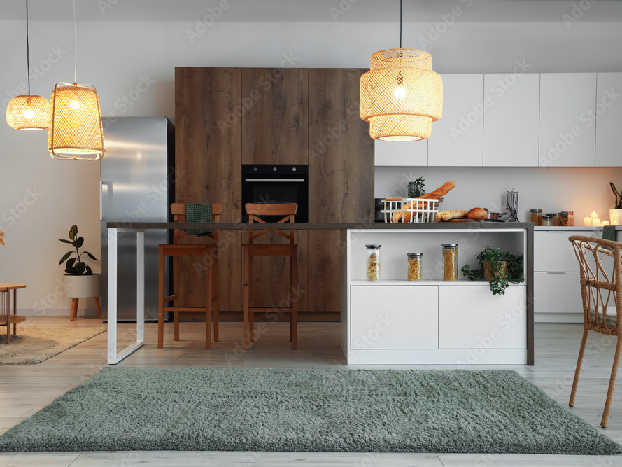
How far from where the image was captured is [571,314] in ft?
15.4

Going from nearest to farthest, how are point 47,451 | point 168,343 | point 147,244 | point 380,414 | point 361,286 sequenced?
point 47,451 → point 380,414 → point 361,286 → point 168,343 → point 147,244

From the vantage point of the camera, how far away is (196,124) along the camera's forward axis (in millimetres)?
4674

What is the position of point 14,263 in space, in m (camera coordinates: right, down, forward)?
(-3.02, 0.31, 5.14)

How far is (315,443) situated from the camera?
1844mm

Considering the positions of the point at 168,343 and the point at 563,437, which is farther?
the point at 168,343

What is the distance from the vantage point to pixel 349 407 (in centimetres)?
222

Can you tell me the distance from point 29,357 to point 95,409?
4.35 ft

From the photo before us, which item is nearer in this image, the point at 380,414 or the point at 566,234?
the point at 380,414

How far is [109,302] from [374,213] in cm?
262

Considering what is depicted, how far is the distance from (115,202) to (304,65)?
227 cm

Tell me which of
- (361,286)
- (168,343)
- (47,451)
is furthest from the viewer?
(168,343)

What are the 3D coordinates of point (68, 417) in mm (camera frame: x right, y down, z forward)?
(-988, 749, 2061)

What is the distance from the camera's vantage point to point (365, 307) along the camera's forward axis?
3.01 m

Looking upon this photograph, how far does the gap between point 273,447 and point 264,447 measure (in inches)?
1.3

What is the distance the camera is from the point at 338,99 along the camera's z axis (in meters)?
4.72

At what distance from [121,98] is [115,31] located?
676mm

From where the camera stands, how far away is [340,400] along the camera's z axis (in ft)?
7.61

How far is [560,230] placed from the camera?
4.68 m

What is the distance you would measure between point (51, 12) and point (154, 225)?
3.28 metres

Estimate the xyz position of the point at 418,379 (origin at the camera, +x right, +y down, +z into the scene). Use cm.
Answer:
(55, 75, 264)

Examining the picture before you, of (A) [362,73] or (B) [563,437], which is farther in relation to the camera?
(A) [362,73]

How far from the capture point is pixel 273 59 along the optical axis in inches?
203
